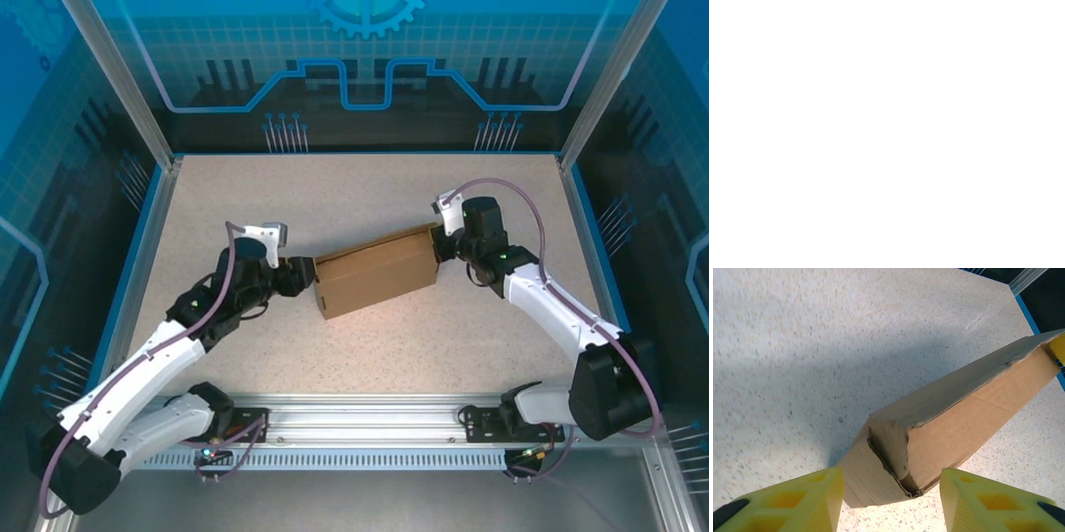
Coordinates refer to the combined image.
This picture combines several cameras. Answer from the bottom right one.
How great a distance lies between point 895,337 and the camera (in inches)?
15.79

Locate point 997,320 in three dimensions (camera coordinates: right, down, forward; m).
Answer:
(0.305, -0.222, 0.596)

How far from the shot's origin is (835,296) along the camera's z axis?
14.88 inches

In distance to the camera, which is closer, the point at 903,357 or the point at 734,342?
the point at 734,342

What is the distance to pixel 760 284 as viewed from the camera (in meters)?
0.323

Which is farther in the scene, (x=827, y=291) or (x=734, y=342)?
(x=827, y=291)

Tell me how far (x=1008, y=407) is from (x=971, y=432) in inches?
2.41

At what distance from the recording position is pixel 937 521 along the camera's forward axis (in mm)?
296

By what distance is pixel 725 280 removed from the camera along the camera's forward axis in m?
0.302

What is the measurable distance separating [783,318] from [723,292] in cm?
8.1

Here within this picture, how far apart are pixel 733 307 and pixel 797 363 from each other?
114 millimetres

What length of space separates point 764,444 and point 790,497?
207 millimetres

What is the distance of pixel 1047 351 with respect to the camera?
10.51 inches

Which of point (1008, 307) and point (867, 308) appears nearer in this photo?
point (867, 308)

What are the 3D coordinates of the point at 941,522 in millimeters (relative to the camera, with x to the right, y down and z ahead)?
(73, 173, 298)

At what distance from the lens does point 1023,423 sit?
1.521 ft

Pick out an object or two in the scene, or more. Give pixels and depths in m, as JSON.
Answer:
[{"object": "box", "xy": [955, 427], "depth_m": 0.150}]

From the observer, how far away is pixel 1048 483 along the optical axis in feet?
1.383
